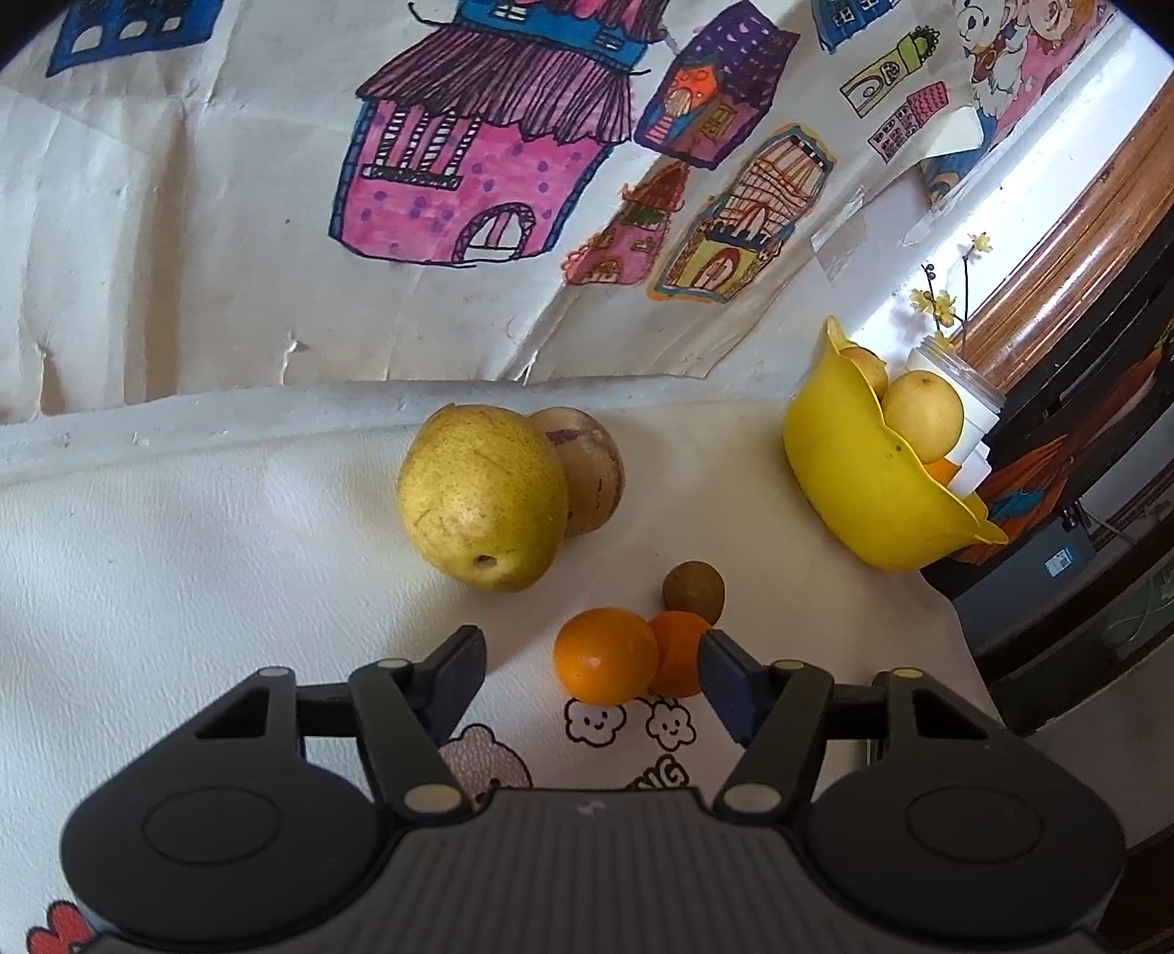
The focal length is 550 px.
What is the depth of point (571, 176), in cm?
14.0
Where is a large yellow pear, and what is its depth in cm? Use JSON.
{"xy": [481, 500], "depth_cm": 14.8}
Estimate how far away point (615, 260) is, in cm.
18.5
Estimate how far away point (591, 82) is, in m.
0.114
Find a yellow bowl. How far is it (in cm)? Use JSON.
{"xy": [866, 500], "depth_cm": 33.0}
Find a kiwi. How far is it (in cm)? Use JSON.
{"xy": [694, 591], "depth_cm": 21.7}
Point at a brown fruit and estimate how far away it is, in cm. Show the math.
Pixel: (591, 470)
Opposite edges: (565, 407), (603, 524)
Size in pixels = √((603 - 565)² + (524 - 407)²) = 123 px
True size ≈ 4.7 cm
Distance = focal length × true size / size in pixels = 550 × 4.7 / 123 = 21.0 cm
